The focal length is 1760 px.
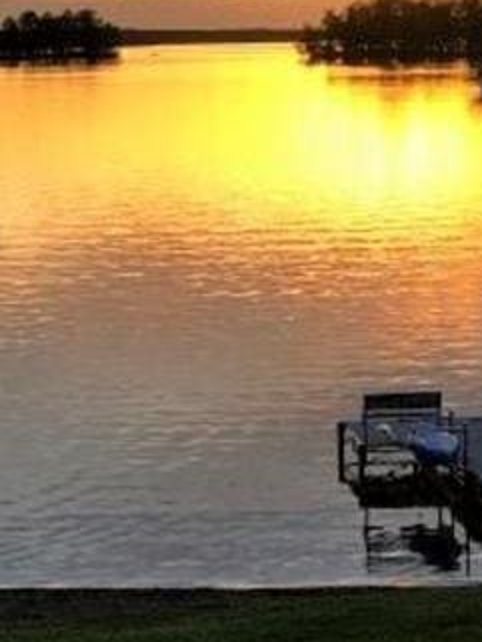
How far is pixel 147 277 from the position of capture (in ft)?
227

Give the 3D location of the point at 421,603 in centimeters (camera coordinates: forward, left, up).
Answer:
(2014, -204, -318)

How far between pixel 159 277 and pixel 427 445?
33.4 metres

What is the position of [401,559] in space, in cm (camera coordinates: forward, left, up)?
(3272, -295, -437)

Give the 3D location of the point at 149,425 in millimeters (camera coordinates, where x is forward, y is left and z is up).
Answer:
(43657, 2262, -2549)

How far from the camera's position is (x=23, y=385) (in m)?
49.5

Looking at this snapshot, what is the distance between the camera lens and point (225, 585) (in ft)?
98.9

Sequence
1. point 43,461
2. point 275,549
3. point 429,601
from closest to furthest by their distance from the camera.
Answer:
point 429,601 < point 275,549 < point 43,461

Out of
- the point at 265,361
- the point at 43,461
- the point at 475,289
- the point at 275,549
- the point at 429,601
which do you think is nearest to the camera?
the point at 429,601

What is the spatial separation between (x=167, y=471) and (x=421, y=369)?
13.1 meters

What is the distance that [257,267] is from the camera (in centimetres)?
7087

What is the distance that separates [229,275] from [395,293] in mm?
8638

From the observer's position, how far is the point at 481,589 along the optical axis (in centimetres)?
2080

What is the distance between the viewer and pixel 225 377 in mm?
48829

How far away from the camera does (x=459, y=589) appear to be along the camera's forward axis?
2163cm

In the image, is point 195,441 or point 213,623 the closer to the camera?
point 213,623

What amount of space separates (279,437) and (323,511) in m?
6.34

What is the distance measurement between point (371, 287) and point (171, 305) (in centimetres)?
760

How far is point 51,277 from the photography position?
71.0 metres

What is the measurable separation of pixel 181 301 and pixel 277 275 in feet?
21.9

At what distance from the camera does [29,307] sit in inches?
2508

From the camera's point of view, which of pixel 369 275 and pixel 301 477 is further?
pixel 369 275

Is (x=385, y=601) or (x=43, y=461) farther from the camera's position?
(x=43, y=461)
